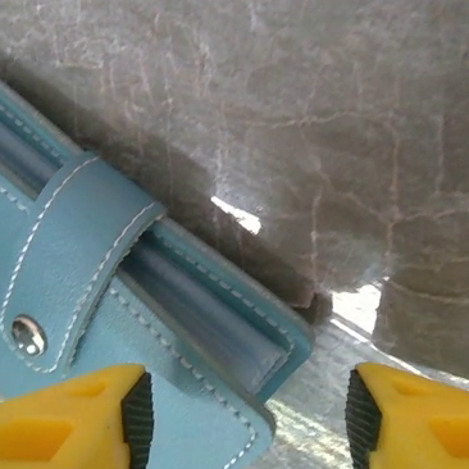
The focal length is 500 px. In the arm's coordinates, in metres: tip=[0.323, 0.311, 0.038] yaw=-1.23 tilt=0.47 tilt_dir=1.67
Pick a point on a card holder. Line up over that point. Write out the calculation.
Card holder: pixel (32, 255)
Spot straight below the gripper: (249, 385)
Offset right in the image ≈ -0.045 m
Offset up in the image ≈ 0.019 m
Image right, in the arm's axes = (cos(yaw), sin(yaw)) = (cos(-1.23), sin(-1.23)) = (0.334, -0.942)
Image up, in the arm's axes = (-sin(yaw), cos(yaw)) = (0.942, 0.334)
Move = offset right · image right + offset up · image up = -0.045 · (0.334, -0.942) + 0.019 · (0.942, 0.334) = (0.003, 0.049) m
New position = tip + move = (0.323, 0.311) + (0.003, 0.049) = (0.326, 0.360) m
Distance to move = √(0.003² + 0.049²) = 0.049 m
Lined up before moving (within 0.02 m)? 0.049 ≥ 0.02, so no
